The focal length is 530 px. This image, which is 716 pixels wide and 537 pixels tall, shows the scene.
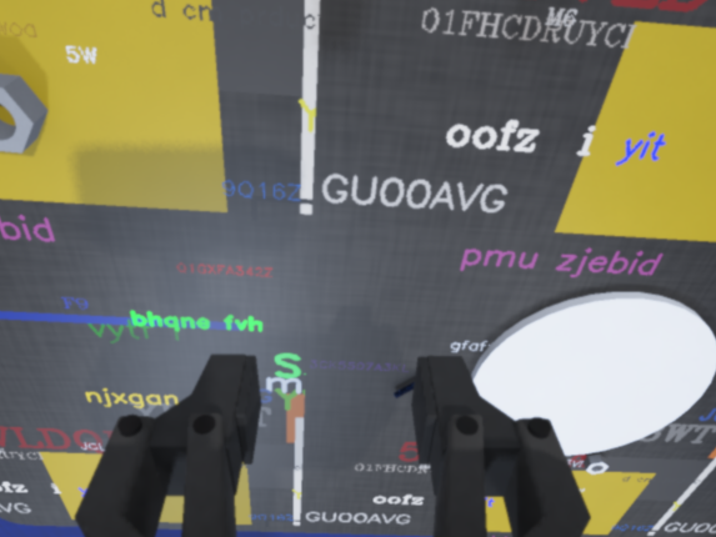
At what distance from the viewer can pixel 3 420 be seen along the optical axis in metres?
0.249

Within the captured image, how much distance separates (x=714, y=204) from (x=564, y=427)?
12.3cm

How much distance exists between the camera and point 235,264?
0.641ft

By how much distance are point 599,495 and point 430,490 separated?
96 mm

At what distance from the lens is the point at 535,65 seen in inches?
6.06

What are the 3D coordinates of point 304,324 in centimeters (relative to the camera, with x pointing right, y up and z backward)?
(-2.2, -2.2, -21.5)

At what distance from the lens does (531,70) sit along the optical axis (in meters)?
0.155

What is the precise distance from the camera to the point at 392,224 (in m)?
0.186

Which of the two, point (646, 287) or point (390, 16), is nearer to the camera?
point (390, 16)

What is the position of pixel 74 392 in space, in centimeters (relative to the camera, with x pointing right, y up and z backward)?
(-12.8, -5.6, -23.8)

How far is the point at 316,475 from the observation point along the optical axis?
0.930 ft

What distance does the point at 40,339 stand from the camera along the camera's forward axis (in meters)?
0.217

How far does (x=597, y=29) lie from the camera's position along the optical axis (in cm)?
14.8

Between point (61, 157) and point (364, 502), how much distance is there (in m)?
0.236

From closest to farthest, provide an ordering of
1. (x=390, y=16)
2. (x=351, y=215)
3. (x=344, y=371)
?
(x=390, y=16)
(x=351, y=215)
(x=344, y=371)

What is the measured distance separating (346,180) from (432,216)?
0.108ft

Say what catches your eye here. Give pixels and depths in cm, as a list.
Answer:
- coaster (601,367): 22.8 cm

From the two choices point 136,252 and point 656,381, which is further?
point 656,381
